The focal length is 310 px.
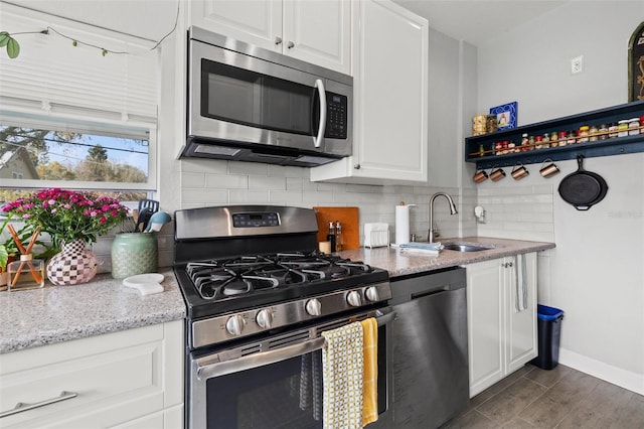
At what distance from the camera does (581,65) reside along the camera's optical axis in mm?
2307

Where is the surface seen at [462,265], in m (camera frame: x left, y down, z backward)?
(-0.79, 0.28, -1.71)

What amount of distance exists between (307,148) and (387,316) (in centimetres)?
87

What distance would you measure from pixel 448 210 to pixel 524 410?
5.05ft

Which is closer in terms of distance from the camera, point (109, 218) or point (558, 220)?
point (109, 218)

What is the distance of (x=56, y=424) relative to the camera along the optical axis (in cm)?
75

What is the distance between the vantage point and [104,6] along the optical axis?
54.7 inches

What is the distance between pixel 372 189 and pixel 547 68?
5.91 feet

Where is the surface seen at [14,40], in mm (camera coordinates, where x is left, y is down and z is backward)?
(1238, -699, -1230)

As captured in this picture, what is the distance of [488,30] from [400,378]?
2.99 metres

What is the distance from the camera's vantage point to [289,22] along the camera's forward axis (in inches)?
59.2

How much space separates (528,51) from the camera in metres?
2.63

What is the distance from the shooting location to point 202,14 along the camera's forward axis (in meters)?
1.29

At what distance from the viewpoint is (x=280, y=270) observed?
50.0 inches

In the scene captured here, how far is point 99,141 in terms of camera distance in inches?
57.5

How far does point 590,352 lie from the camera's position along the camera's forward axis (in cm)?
224

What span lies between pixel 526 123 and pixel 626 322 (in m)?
1.65

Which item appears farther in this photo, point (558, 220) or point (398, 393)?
point (558, 220)

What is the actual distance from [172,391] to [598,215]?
9.15 ft

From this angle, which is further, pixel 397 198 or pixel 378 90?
pixel 397 198

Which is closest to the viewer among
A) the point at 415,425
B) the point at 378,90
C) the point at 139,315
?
the point at 139,315

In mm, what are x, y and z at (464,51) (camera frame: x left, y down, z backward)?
(-1356, -1548, -2910)

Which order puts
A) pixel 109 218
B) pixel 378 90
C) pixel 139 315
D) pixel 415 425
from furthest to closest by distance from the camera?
pixel 378 90, pixel 415 425, pixel 109 218, pixel 139 315
